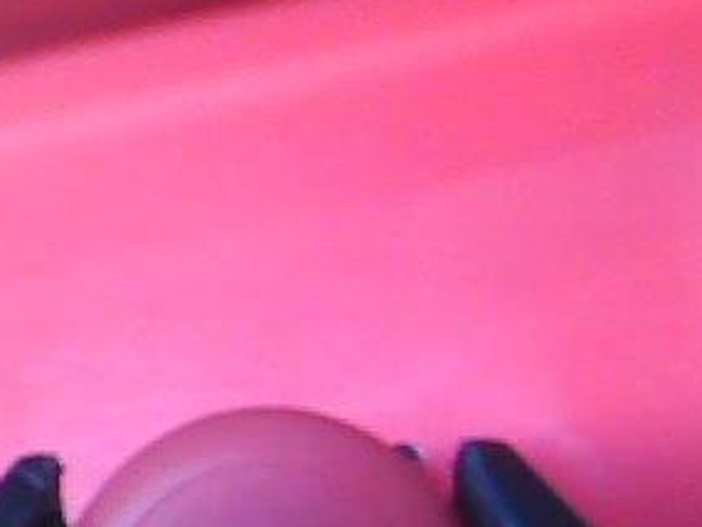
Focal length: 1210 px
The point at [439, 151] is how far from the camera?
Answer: Its depth is about 23.2 cm.
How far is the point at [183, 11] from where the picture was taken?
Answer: Estimated at 24.4 cm.
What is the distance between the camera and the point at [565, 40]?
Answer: Maybe 24.0 cm.
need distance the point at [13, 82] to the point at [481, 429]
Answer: It's about 11.5 cm.
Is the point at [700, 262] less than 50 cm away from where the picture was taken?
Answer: Yes.
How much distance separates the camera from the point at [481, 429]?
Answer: 21.2 cm or so.
